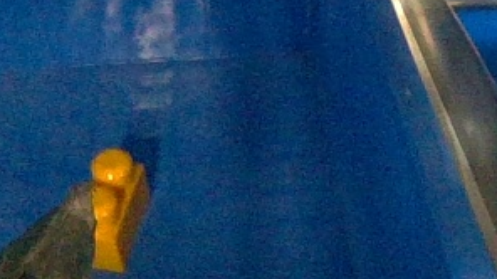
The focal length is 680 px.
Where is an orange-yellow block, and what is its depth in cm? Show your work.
Pixel: (118, 194)
Endpoints: (119, 149), (123, 270)
Size in pixels = √((123 − 119)² + (270 − 149)²) = 121 px
Physical size ≈ 8.0 cm
Depth = focal length × physical size / size in pixels = 680 × 8.0 / 121 = 45.0 cm
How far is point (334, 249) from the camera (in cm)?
46.5
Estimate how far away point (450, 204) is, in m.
0.290
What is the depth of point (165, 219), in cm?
48.0
